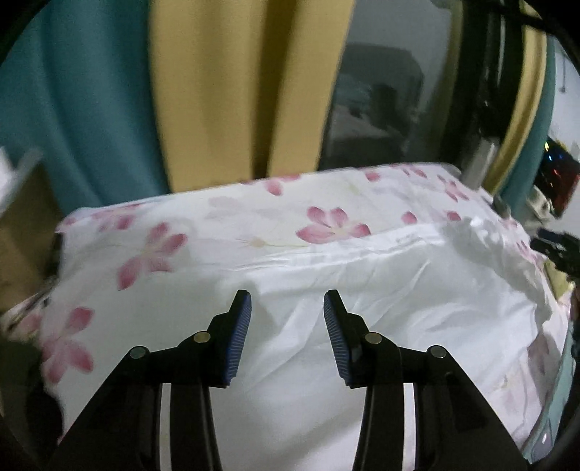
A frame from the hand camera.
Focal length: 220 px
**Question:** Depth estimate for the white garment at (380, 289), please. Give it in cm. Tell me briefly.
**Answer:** 22.0 cm, roughly.

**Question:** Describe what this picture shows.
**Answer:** Black gripper fingers reach toward a white piece of fabric spread over a flower-patterned surface, with curtains and a window behind it.

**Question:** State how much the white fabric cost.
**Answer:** Can't tell from the photo.

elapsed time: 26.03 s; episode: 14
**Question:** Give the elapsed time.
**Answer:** 26.03 s

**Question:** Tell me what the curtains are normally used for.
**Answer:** They are used to cover a window and block light.

